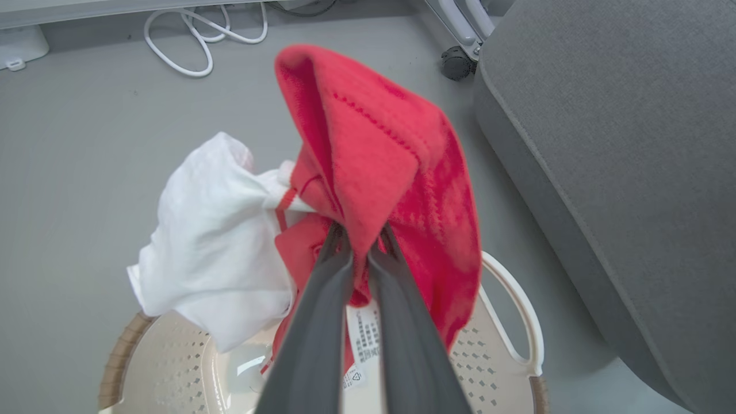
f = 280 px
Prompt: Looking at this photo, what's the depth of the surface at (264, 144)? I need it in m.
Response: 0.416 m.

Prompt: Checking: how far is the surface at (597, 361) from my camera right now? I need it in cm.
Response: 40.3 cm.

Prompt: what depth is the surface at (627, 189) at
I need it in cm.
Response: 29.1 cm.

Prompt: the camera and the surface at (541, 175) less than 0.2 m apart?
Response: No.

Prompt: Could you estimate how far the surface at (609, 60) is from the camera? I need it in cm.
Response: 27.8 cm.

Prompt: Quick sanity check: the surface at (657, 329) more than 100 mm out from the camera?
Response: Yes.

